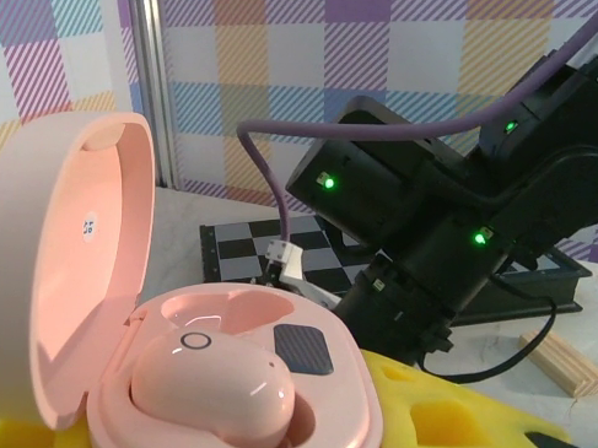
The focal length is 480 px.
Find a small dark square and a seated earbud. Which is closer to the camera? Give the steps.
Small dark square: pixel (241, 248), depth ≈ 52.5 cm
Seated earbud: pixel (210, 381), depth ≈ 5.8 cm
Comparison: 5.8 < 52.5
Answer: seated earbud
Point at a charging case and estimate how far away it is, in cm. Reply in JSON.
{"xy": [55, 332], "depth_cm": 7.2}
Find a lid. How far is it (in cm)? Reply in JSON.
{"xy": [71, 249], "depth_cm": 7.8}
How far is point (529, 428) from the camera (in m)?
0.062
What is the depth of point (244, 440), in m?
0.055
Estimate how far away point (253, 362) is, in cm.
6.1
